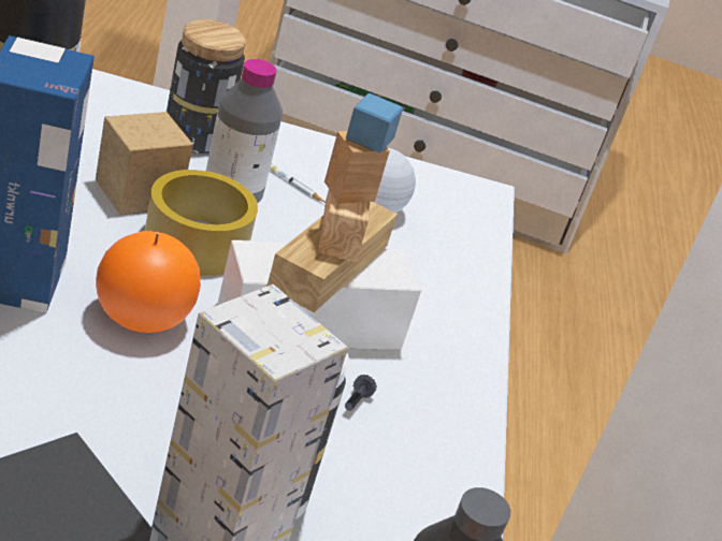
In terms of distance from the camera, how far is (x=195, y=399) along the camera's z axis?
0.769 metres

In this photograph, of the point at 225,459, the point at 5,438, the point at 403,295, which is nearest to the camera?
the point at 225,459

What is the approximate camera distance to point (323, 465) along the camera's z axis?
95.3 centimetres

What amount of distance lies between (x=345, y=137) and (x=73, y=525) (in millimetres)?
360

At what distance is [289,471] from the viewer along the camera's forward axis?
78.8 centimetres

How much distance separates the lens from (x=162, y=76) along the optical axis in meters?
2.151

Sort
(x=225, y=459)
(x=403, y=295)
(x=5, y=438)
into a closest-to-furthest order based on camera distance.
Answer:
(x=225, y=459), (x=5, y=438), (x=403, y=295)

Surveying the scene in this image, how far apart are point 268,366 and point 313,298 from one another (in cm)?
26.9

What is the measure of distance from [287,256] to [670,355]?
555mm

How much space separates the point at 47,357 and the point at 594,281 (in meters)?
2.097

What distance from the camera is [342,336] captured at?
1.061m

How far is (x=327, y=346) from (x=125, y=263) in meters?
0.291

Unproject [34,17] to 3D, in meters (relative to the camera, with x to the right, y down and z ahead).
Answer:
(-0.260, -0.202, 1.021)

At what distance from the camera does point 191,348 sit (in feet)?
2.483

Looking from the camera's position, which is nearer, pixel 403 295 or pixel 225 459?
pixel 225 459

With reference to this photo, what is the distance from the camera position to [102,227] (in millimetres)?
1127

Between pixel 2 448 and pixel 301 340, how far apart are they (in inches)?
10.73

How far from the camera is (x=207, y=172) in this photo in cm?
115.0

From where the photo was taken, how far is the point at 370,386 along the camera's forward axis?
101.7cm

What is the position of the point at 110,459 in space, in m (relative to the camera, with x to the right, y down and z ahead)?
(-0.178, 0.134, 0.906)

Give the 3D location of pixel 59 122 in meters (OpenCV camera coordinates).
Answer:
(-0.216, -0.106, 0.915)
